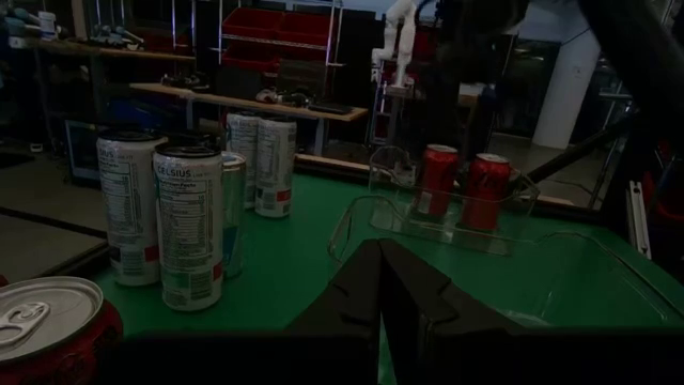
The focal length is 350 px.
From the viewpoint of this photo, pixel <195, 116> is 2983 millimeters away.
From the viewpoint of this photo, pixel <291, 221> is 553 millimeters away.
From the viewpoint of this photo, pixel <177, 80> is 2770 millimeters away.
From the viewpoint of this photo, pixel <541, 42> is 4385 millimeters away.
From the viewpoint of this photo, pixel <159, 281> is 368 millimeters away.
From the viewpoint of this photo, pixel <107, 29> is 3444 millimeters away.
